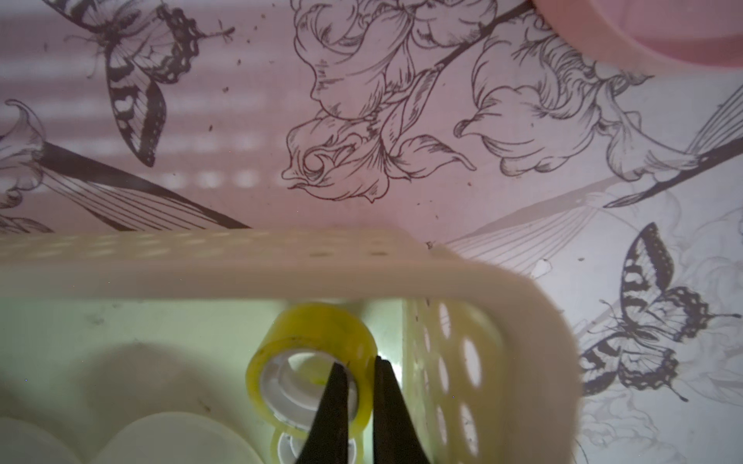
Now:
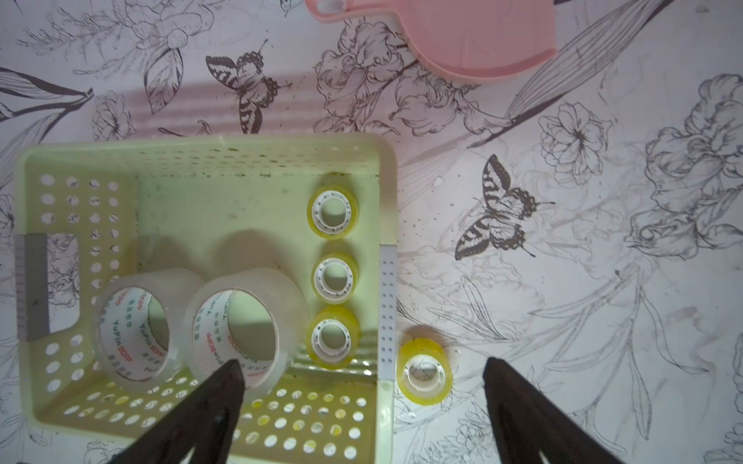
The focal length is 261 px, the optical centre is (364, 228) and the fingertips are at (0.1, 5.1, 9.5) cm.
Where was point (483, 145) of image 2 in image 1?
[635, 204]
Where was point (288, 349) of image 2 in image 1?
out of view
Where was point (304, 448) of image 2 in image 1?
out of view
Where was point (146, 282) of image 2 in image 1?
out of view
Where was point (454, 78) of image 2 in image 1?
[620, 57]
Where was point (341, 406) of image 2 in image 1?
out of view
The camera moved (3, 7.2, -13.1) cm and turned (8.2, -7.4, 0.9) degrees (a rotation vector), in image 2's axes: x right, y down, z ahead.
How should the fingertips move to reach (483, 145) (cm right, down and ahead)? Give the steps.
Same point in image 1: (635, 204)
Lens distortion: small
With the camera's turn undone = (635, 204) rotated by (-8.2, 7.4, -0.9) degrees = (715, 235)
Parallax in x = 715 - 483 = 232 px
Pixels from centre = 715 - 364 = 351 px
Depth = (focal length · move right - pixels from centre · move ahead) / parallax = (261 · 3 - 351 · (-13.1)) / 232 = (783 - (-4598.1)) / 232 = 5381.1 / 232 = 23.2 cm
Right of the camera ≈ 10.6 cm
Down from the camera ≈ -6.8 cm
Offset = (right, down, depth) - fingertips = (10.6, -6.8, 23.2) - (0.1, 5.1, 9.5) = (10.5, -11.9, 13.7) cm
Would the fingertips close on that exact spot? no
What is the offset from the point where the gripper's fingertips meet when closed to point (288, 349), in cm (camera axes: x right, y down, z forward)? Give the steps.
Same point in image 1: out of view, so can't triangulate
Estimated depth ≈ 21.9 cm
Right of the camera ≈ -6.3 cm
Down from the camera ≈ 9.5 cm
Offset = (right, down, depth) - fingertips = (-6.3, 9.5, 21.9) - (0.1, 5.1, 9.5) = (-6.4, 4.4, 12.4) cm
Would the fingertips close on that exact spot? no
